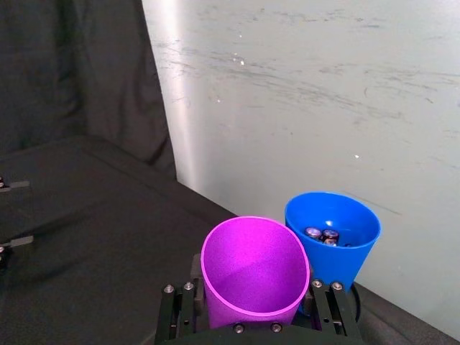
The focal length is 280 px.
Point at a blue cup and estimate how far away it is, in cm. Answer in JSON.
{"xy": [320, 210], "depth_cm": 22.5}
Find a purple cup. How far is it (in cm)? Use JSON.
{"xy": [254, 261], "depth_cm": 17.0}
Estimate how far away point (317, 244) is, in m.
0.17
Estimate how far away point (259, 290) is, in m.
0.17
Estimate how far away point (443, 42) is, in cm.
41.3
